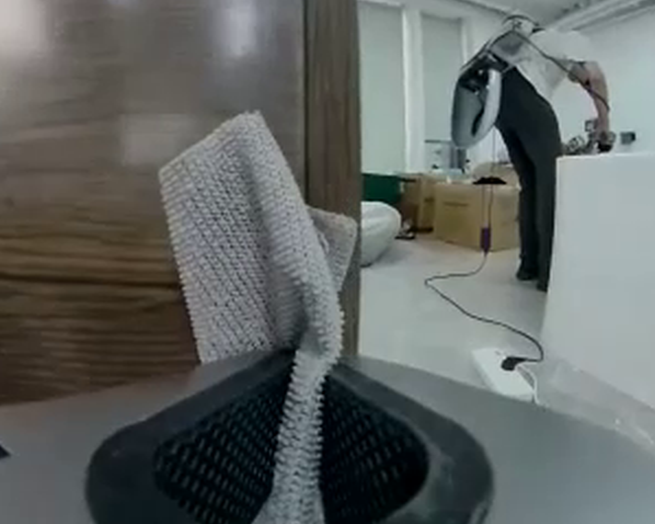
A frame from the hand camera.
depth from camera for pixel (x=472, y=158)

365.9 cm

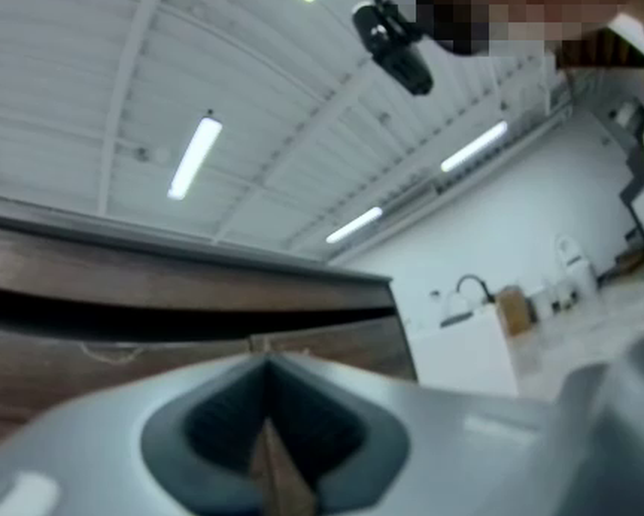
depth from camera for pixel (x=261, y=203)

337.1 cm

